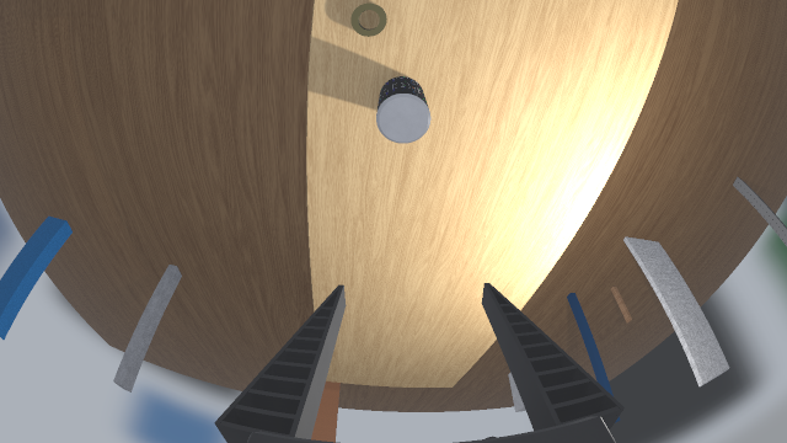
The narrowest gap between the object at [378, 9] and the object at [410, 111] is 7.7 centimeters.
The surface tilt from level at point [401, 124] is 0°.
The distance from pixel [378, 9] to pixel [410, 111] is 16.8 centimeters.
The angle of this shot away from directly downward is 40°.
